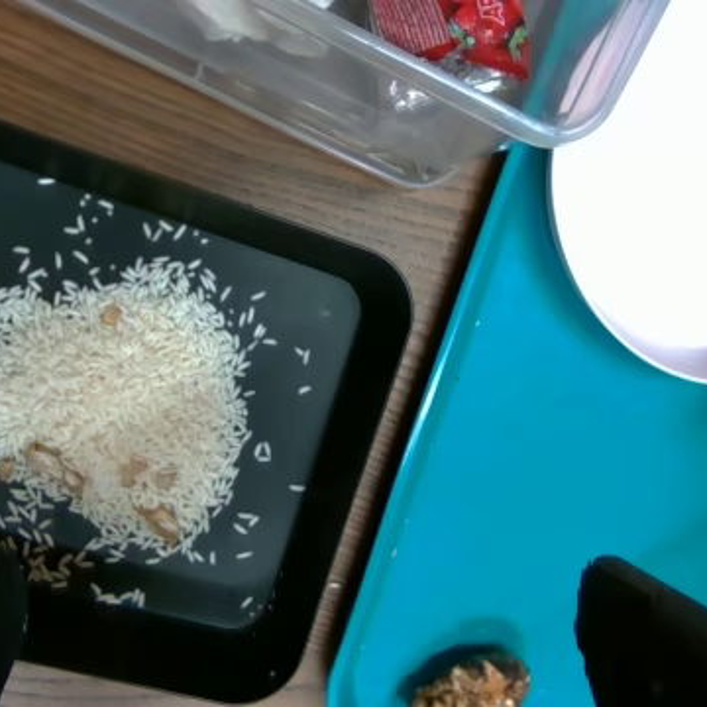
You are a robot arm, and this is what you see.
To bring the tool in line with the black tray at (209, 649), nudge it left.
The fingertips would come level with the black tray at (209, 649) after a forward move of 12.1 centimetres.
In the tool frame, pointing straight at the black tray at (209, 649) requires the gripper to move down.
